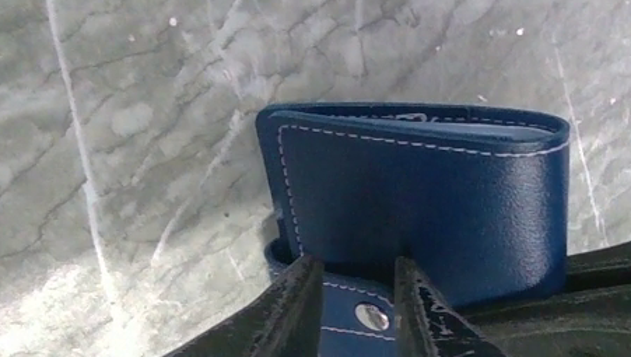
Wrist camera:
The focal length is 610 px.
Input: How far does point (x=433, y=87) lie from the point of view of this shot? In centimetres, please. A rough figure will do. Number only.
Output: 18
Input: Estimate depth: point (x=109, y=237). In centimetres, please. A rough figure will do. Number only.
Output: 16
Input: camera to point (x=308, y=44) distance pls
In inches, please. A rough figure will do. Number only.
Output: 6
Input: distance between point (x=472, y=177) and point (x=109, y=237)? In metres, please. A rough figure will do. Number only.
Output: 0.09
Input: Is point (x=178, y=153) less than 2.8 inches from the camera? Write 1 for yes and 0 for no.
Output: 0
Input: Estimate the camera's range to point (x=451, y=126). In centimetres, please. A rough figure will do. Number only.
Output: 13
